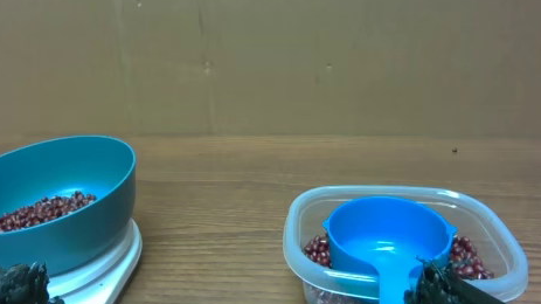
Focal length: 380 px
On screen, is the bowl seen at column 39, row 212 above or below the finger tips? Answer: Above.
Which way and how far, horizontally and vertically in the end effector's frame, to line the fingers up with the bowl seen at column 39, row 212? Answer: Left 19.5 centimetres, down 14.6 centimetres.
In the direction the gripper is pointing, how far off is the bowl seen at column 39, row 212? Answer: 24.1 centimetres.
